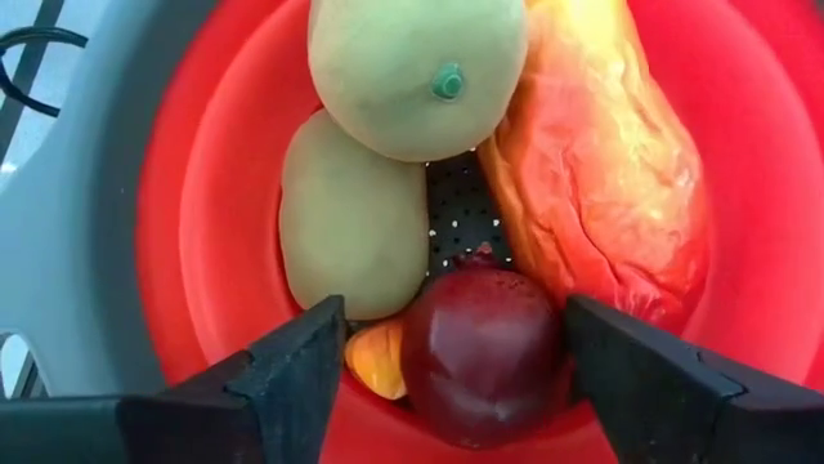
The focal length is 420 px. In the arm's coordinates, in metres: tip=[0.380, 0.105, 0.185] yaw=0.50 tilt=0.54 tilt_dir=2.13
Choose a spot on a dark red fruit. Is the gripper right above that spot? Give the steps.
Dark red fruit: at (483, 348)
Spot straight below the gripper: (453, 309)
Gap right in the picture ~ 0.007 m
Gap up in the picture ~ -0.010 m
Picture right, in the arm's axes = (cos(yaw), sin(yaw)) = (cos(0.50), sin(0.50)) = (0.878, 0.479)
Picture up, in the arm's axes = (-sin(yaw), cos(yaw)) = (-0.479, 0.878)
Move = gap right * picture right + gap up * picture up = 0.007 * (0.878, 0.479) + (-0.010) * (-0.479, 0.878) = (0.011, -0.005) m
New position = tip + move = (0.380, 0.105) + (0.011, -0.005) = (0.391, 0.100) m
Length of the move = sqrt(0.011**2 + (-0.005)**2) = 0.012 m
Lined up (within 0.02 m)? 0.012 < 0.02, so yes
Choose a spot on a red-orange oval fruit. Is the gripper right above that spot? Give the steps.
Red-orange oval fruit: at (599, 181)
Spot straight below the gripper: (453, 309)
Gap right in the picture ~ 0.036 m
Gap up in the picture ~ 0.030 m
Picture right, in the arm's axes = (cos(yaw), sin(yaw)) = (cos(0.50), sin(0.50)) = (0.878, 0.479)
Picture up, in the arm's axes = (-sin(yaw), cos(yaw)) = (-0.479, 0.878)
Move = gap right * picture right + gap up * picture up = 0.036 * (0.878, 0.479) + 0.030 * (-0.479, 0.878) = (0.017, 0.044) m
New position = tip + move = (0.380, 0.105) + (0.017, 0.044) = (0.397, 0.149) m
Length of the move = sqrt(0.017**2 + 0.044**2) = 0.047 m
Lined up (within 0.02 m)? 0.047 >= 0.02, so no
